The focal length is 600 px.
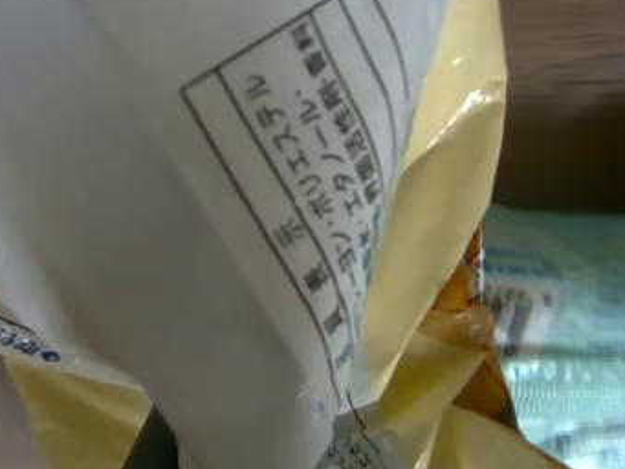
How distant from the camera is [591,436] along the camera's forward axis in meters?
0.15

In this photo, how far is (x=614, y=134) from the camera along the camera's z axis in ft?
0.41

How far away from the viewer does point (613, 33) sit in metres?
0.11

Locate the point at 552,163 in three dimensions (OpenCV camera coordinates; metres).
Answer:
(0.047, -0.014, 0.125)

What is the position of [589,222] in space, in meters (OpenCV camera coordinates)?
(0.056, -0.003, 0.132)

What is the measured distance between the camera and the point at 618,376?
142 millimetres

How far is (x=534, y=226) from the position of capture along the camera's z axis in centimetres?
12.9

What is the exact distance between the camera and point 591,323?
13.5 cm

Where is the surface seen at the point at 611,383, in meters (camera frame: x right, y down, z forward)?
(0.065, 0.033, 0.143)

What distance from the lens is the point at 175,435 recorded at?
0.269 ft

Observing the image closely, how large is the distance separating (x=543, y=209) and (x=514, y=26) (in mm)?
39

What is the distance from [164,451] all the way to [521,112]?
8.9 cm

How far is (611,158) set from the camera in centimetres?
12.6

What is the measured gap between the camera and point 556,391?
14.1 cm
